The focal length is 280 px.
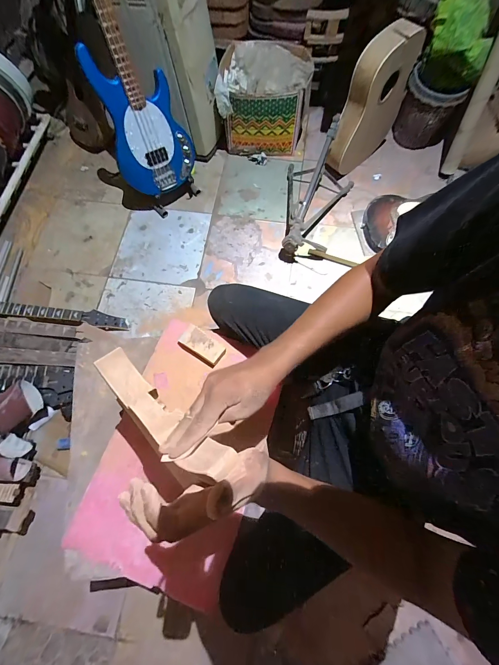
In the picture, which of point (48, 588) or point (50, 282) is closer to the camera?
point (48, 588)

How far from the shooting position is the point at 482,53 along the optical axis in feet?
3.534

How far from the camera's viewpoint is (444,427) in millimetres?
314

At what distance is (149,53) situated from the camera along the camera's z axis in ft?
3.383

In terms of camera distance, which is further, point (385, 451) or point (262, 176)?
point (262, 176)

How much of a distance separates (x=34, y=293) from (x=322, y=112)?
1.590m

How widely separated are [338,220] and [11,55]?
201.1 cm

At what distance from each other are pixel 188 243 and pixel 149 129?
43.8cm

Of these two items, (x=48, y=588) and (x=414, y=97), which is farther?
(x=414, y=97)

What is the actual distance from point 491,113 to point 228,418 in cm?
170.0

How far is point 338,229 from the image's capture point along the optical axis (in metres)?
1.321

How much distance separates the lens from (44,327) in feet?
3.540

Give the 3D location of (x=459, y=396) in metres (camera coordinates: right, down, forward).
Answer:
(0.212, 0.065, 0.286)

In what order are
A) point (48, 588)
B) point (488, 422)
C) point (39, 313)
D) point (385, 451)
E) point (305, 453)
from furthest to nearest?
point (39, 313)
point (48, 588)
point (305, 453)
point (385, 451)
point (488, 422)

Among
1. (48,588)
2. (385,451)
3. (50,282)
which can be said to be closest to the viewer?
(385,451)

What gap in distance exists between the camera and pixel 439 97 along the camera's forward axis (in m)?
1.151

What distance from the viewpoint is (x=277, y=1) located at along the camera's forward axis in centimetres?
118.1

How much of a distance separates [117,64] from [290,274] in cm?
93.9

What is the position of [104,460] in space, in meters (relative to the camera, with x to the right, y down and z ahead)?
(-0.319, 0.283, 0.627)

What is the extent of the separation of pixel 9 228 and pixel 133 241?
0.642 metres

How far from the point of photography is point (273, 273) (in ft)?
4.124

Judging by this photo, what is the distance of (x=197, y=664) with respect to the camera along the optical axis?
0.835 meters

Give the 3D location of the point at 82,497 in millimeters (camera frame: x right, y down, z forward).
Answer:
(-354, 351, 603)
